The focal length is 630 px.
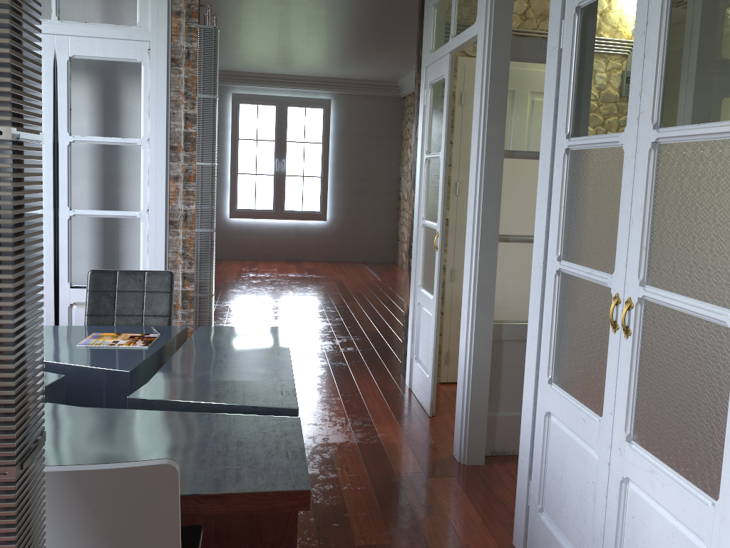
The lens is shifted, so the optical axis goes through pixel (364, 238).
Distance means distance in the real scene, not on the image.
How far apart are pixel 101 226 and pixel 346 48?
4545 mm

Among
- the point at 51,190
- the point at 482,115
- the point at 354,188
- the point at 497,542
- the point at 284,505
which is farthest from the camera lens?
the point at 354,188

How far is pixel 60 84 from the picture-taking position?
3.63m

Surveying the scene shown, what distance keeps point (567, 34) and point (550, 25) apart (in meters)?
0.13

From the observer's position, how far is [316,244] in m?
10.6

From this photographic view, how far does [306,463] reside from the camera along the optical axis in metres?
1.74

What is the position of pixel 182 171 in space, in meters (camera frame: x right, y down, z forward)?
(-1.09, -0.40, 3.78)

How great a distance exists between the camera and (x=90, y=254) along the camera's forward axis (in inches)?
161

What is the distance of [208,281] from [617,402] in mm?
2617

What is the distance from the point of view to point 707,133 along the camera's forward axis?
1512 mm

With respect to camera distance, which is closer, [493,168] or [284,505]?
[284,505]

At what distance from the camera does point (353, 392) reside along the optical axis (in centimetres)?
425

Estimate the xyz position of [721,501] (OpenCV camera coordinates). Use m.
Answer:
(0.81, 0.60, 1.43)

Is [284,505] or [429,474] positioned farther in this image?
[429,474]

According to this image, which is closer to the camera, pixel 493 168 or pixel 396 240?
pixel 493 168

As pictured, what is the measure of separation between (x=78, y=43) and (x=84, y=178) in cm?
86

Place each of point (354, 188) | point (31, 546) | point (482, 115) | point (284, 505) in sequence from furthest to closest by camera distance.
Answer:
1. point (354, 188)
2. point (482, 115)
3. point (284, 505)
4. point (31, 546)

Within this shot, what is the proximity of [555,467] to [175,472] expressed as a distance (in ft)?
5.08

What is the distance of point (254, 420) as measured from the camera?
79.7 inches

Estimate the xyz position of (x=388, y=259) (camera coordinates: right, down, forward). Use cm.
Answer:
(41, 35, 1079)

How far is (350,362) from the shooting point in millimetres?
4948

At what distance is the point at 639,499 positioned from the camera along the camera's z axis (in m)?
1.76

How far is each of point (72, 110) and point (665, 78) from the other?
352cm
